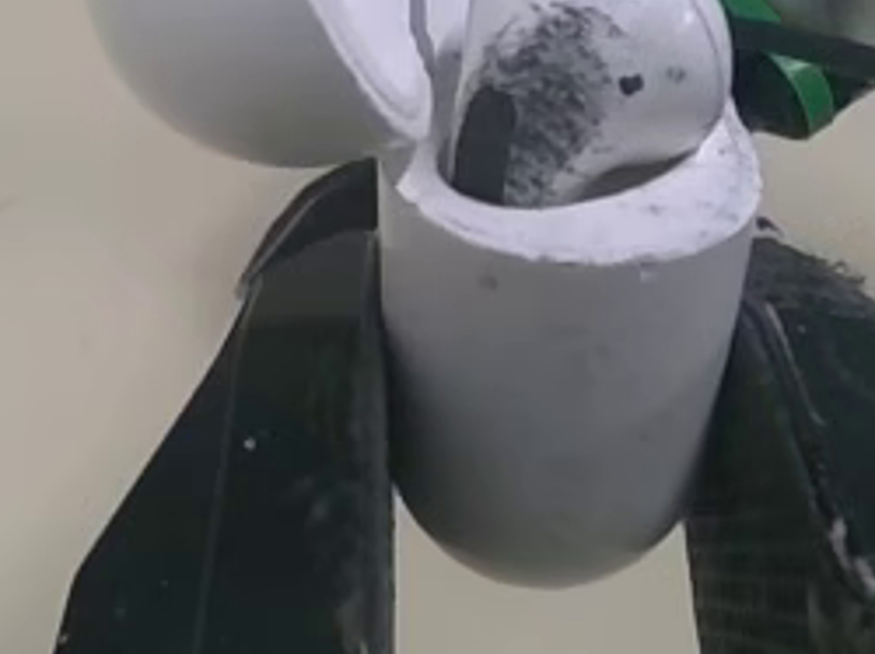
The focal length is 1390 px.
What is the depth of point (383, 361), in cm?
7.3
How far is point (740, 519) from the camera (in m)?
0.073
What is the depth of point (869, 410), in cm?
6.8
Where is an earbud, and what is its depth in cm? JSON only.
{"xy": [600, 64], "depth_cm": 6.9}
